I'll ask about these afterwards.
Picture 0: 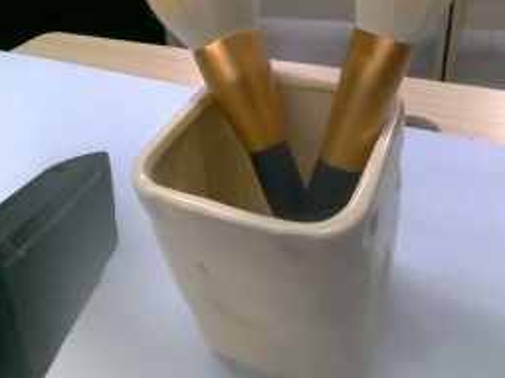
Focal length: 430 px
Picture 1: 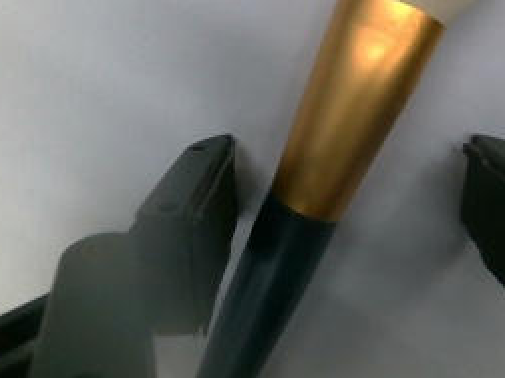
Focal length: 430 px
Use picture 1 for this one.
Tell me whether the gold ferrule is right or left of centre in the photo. Right.
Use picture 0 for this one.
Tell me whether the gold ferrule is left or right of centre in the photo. Right.
